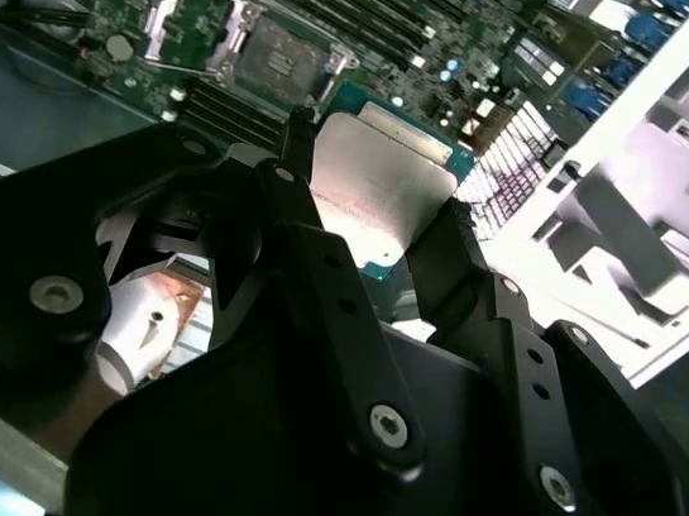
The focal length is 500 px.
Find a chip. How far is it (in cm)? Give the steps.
Pixel: (374, 180)
Endpoints: (318, 132), (429, 221)
Apparent span = √((429 - 318)² + (221 - 132)²) = 142 px
True span ≈ 4.3 cm
Depth = focal length · true span / apparent span = 500 · 4.3 / 142 = 15.1 cm
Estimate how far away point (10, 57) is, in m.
0.37
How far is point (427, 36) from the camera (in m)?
0.35
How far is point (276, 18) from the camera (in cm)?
36.6
